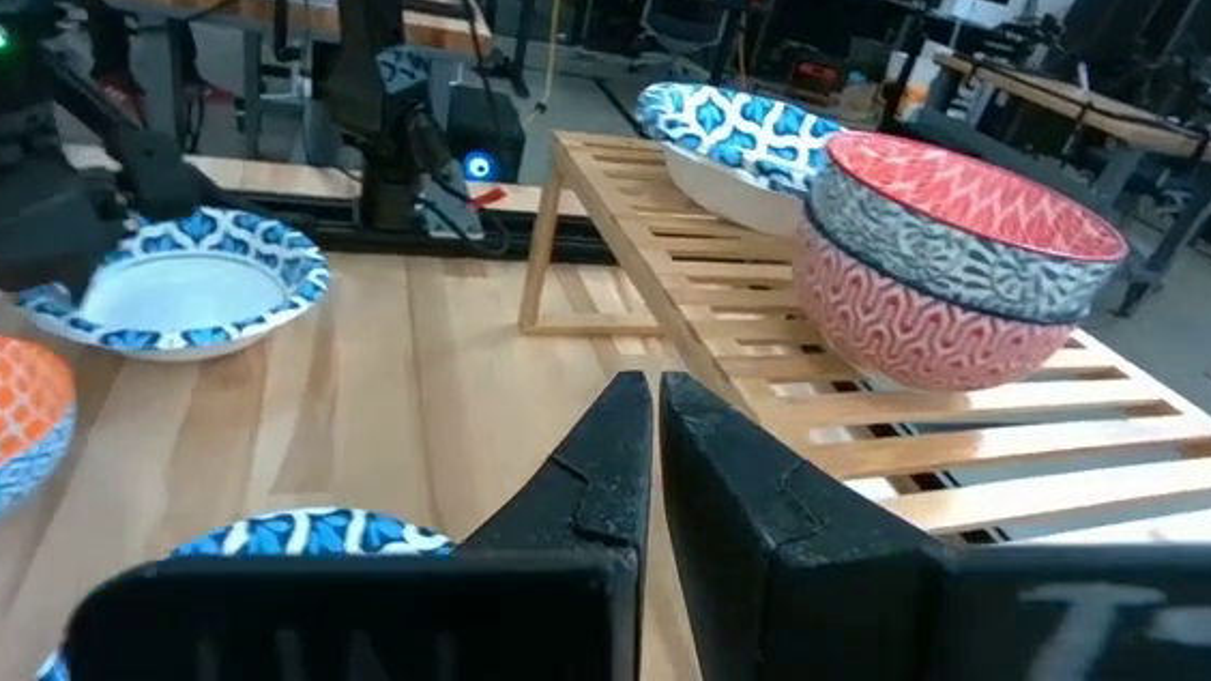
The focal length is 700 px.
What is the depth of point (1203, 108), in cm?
278.2
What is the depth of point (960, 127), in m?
3.549
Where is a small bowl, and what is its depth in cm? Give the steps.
Location: (939, 346)
Edges: (796, 273), (1029, 373)
Apparent span = √((1029 - 796)² + (373 - 273)²) = 254 px
True span ≈ 9.5 cm
Depth = focal length · true span / apparent span = 700 · 9.5 / 254 = 26.2 cm
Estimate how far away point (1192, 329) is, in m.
3.163
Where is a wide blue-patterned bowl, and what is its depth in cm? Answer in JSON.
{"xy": [220, 273], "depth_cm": 53.4}
